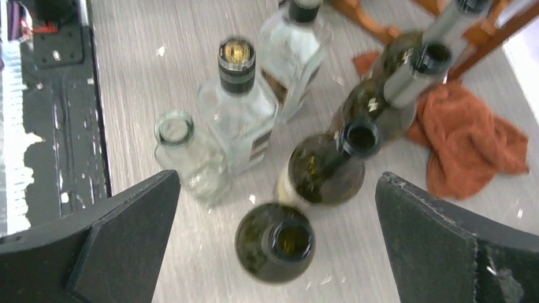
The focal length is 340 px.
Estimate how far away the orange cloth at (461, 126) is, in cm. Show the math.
Real span ≈ 16.9 cm
Edge pixels: (443, 84), (486, 184)
Span in the image = √((486 - 443)² + (184 - 84)²) = 109 px
Distance = focal length · real span / span in the image = 340 · 16.9 / 109 = 52.7 cm
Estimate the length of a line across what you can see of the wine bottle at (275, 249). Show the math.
Real span ≈ 6.8 cm
Edge pixels: (275, 202), (275, 282)
Span in the image = 282 - 202 = 80 px
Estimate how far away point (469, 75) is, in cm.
60.1
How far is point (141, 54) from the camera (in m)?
0.55
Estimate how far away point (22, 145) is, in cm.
48.2
